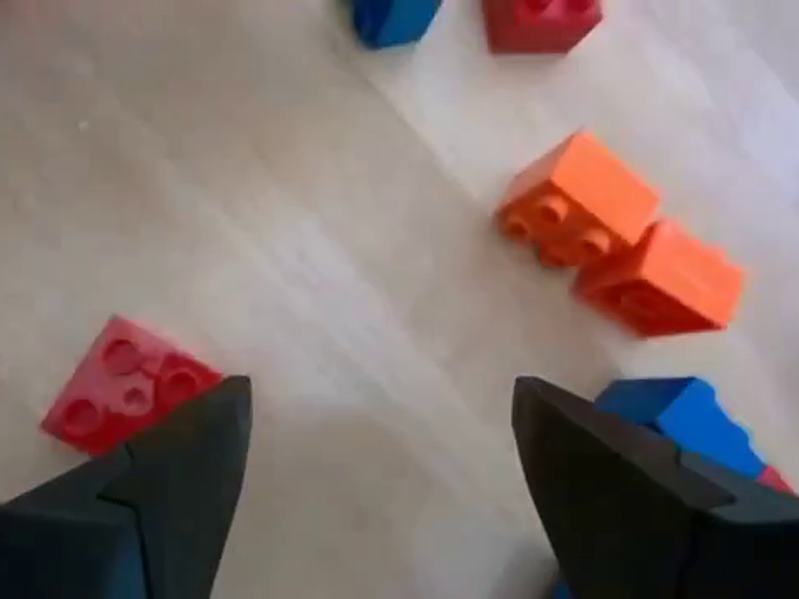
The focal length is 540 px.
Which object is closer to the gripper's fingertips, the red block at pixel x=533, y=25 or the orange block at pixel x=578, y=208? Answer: orange block
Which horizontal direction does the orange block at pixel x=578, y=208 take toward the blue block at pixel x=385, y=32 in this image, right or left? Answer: left
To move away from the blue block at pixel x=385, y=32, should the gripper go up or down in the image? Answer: down
